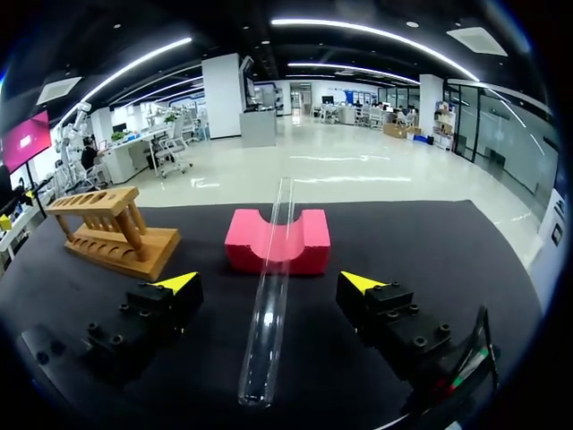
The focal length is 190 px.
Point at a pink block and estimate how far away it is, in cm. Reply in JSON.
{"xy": [307, 250], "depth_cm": 13.6}
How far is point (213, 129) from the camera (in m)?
4.425
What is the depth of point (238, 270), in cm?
16.0
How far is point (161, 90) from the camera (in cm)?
443.4
